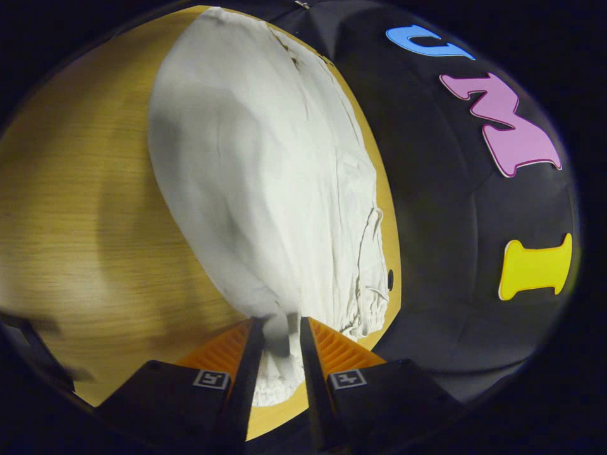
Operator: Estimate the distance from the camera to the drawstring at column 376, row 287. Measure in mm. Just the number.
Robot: 317
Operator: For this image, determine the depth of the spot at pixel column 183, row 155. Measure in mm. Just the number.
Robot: 105
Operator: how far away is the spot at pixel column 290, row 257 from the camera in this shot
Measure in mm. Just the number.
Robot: 167
